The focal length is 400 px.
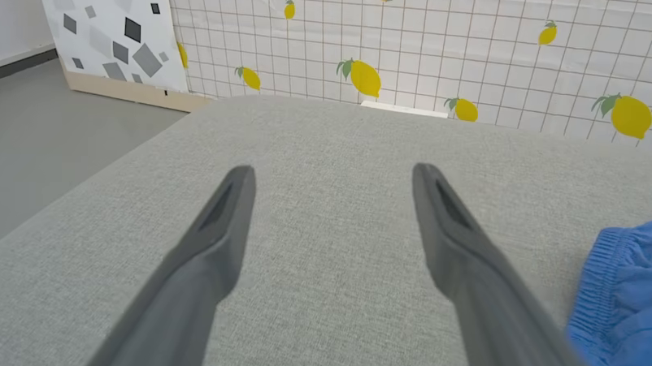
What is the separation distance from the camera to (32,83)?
153.4 cm

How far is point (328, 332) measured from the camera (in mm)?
237

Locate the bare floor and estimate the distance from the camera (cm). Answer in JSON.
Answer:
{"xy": [2, 131], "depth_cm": 121.4}

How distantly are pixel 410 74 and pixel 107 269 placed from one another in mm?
824

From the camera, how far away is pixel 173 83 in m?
1.223

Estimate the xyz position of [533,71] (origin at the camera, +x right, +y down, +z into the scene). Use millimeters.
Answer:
(451, -243, 850)

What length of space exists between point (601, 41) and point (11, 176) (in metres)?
1.441

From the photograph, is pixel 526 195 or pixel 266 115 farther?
pixel 266 115

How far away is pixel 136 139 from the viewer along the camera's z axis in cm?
115.9

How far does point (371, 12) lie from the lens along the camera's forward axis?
2.931 feet

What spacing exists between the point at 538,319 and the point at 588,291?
0.646 feet

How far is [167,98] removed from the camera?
1.271m

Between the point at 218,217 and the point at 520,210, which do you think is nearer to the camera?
the point at 218,217

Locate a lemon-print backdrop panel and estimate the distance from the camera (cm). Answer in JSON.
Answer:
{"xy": [449, 10], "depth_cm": 83.7}

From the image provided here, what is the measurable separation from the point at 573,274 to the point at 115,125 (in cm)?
131.2

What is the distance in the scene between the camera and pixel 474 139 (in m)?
0.421

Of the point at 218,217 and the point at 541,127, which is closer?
the point at 218,217

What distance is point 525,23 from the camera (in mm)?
803

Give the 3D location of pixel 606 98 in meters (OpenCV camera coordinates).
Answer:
(0.595, -0.180, 0.831)
